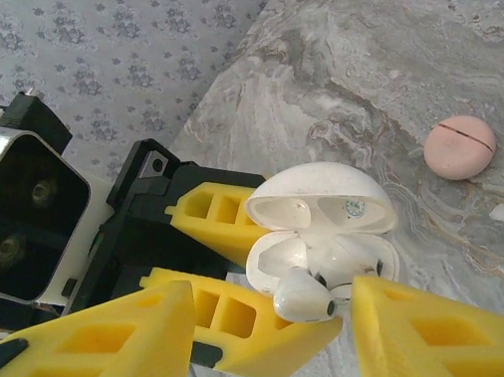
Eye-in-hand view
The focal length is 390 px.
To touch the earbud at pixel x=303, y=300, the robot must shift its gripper 8 mm to the right, 6 mm down and 5 mm forward.
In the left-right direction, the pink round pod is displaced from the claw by 138 mm to the right.
